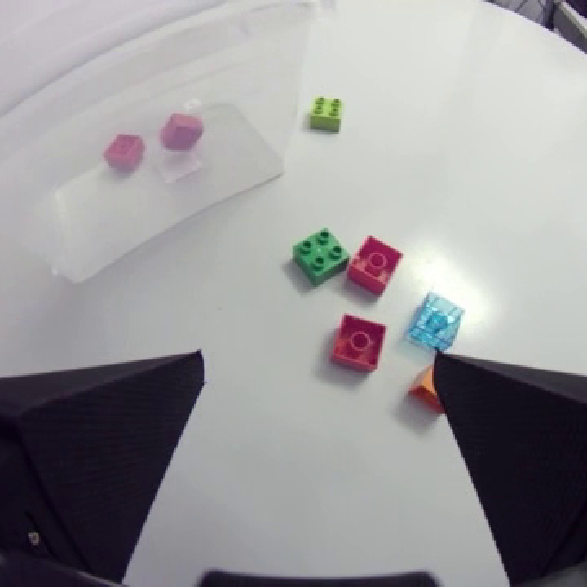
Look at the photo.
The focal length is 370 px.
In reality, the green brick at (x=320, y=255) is 0.034 meters wide.
